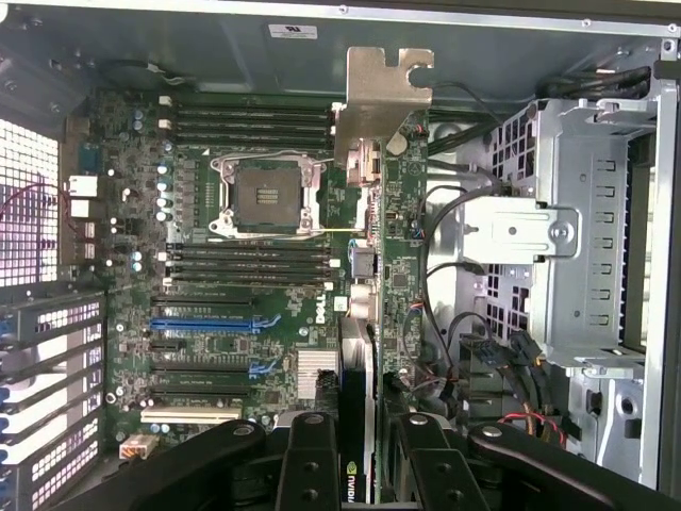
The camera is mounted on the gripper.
[INFO] sensor-to-point at <370, 351> distance: 13.9 centimeters
[INFO] the point at <32, 59> depth: 26.3 centimeters
[INFO] real distance the empty processor socket at <265, 197> to the point at <370, 351>: 26.2 centimeters
